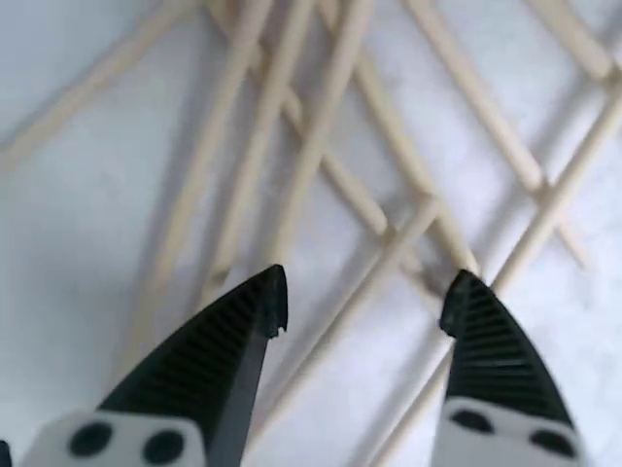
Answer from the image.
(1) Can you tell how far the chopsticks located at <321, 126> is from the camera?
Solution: 118 millimetres
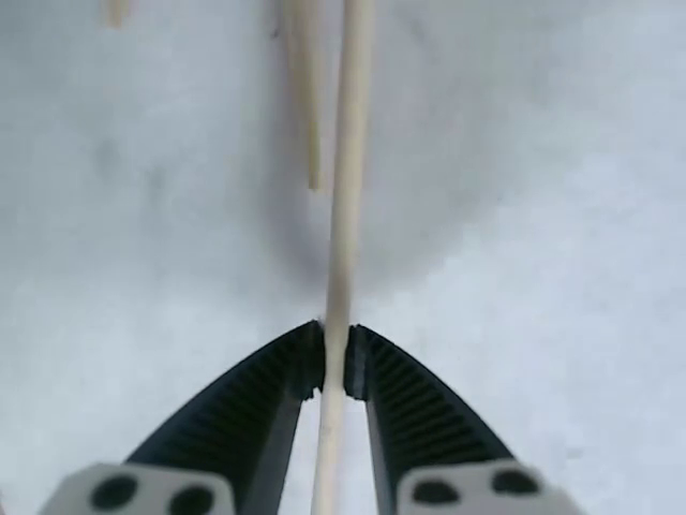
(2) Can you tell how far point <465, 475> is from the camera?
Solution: 78 millimetres
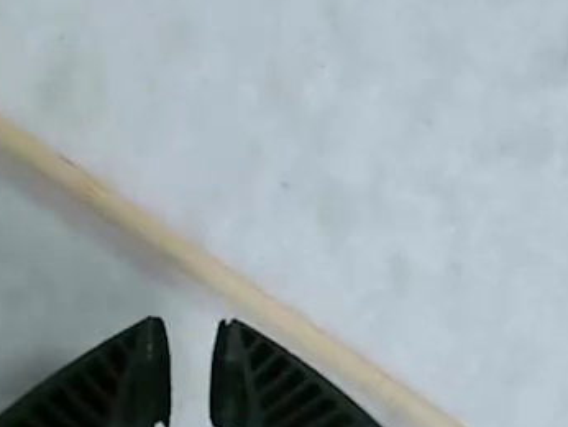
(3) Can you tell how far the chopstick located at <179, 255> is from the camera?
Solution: 157 millimetres
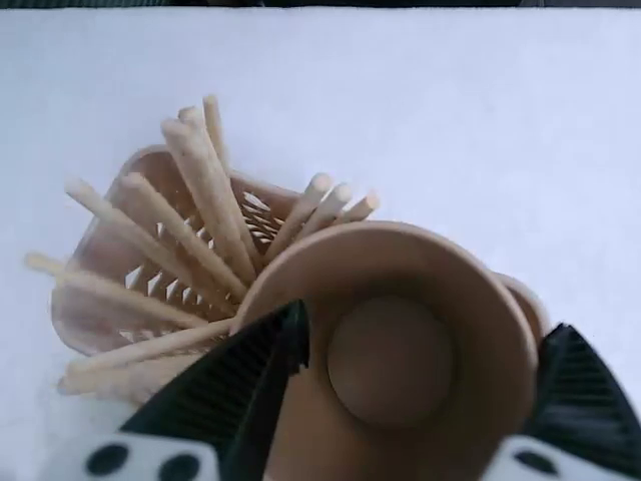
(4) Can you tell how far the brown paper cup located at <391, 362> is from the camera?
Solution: 196 millimetres
